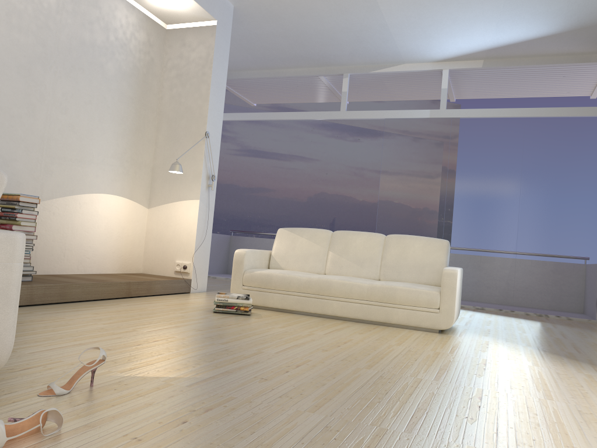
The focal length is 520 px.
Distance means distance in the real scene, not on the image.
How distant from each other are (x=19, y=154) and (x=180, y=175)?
6.25ft

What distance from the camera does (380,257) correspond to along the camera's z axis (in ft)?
17.3

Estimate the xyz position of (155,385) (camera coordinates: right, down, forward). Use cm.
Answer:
(-58, 66, 212)

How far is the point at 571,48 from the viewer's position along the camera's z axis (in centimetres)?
685

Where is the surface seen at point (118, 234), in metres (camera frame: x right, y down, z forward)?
(-2.03, 0.12, 5.82)

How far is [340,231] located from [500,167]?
3.14 m

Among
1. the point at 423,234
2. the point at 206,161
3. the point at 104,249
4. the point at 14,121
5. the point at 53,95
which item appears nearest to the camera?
the point at 14,121

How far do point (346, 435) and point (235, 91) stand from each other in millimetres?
8799

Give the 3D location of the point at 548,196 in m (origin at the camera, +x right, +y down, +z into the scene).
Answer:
(3.43, -0.38, 7.07)

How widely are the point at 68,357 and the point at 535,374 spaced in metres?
2.57

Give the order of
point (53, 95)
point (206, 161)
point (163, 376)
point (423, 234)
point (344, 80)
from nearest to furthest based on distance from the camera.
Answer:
point (163, 376), point (53, 95), point (206, 161), point (423, 234), point (344, 80)

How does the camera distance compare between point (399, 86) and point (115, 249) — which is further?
point (399, 86)

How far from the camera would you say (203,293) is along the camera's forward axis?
6.07m

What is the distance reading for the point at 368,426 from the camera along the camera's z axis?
1.84m

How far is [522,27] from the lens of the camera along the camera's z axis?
6374 mm

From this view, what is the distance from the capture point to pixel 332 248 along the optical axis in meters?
5.46

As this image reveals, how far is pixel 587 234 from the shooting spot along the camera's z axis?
6.87 m

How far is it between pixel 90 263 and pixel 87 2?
8.74 ft

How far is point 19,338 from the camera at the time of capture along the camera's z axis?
2.78m

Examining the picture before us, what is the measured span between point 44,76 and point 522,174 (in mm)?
6033

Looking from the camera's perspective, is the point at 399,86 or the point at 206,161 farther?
the point at 399,86

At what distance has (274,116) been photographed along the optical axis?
28.3 feet

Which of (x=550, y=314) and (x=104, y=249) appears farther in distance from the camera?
(x=550, y=314)
